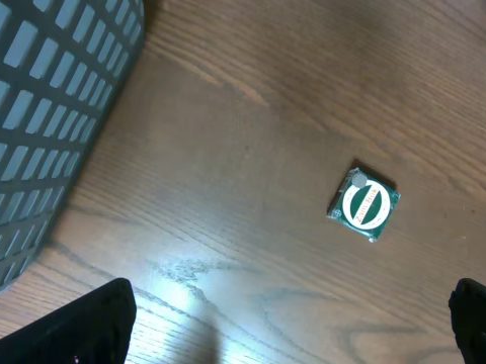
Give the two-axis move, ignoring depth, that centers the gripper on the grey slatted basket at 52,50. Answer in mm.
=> 154 mm to the left, 57 mm up
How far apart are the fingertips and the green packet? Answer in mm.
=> 295 mm
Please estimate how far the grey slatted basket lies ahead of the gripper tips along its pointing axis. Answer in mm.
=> 156 mm
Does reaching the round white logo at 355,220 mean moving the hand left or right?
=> right
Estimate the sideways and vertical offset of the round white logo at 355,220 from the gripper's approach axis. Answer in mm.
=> 75 mm to the right, 132 mm down
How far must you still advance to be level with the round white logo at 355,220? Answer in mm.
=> 248 mm
